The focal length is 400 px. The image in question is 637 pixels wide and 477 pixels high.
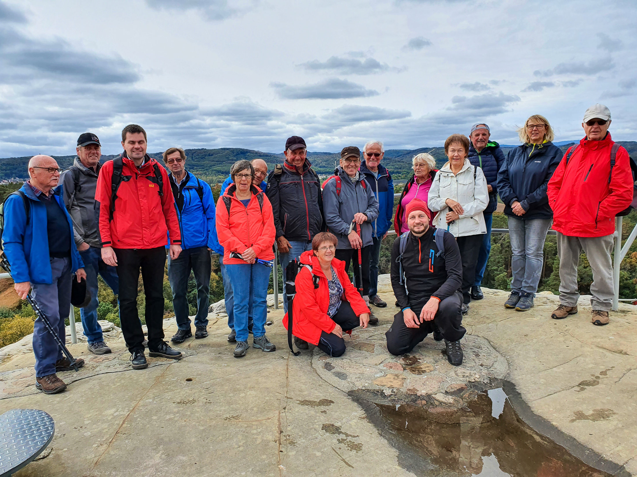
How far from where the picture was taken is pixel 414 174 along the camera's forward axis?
5184 mm

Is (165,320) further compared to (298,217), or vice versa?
(165,320)

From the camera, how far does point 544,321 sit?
14.9ft

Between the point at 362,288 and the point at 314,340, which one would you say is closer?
the point at 314,340

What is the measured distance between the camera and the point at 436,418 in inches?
116

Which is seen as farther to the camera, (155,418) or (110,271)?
(110,271)

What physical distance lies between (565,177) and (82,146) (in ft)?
17.2

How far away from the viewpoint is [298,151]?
4.58 metres

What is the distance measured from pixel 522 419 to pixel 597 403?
2.09ft

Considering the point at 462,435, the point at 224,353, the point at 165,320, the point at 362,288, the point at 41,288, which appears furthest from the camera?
the point at 165,320

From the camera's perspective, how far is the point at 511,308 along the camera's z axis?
16.6ft

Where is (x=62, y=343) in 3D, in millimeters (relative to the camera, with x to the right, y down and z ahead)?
(-2400, 983, 3752)

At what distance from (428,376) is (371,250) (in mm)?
2219

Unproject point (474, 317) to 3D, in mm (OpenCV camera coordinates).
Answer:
(1941, 978, 4953)

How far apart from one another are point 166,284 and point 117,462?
725 inches

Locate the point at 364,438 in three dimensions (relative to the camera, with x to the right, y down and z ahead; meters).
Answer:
(0.31, 1.33, 2.66)

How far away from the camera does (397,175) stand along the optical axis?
6.35 meters

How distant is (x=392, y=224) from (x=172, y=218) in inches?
126

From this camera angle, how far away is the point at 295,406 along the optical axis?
3.02 m

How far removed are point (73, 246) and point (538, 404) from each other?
4265mm

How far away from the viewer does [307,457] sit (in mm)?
2457

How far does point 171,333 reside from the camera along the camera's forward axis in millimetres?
5418

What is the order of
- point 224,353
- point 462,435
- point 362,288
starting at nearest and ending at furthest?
point 462,435, point 224,353, point 362,288
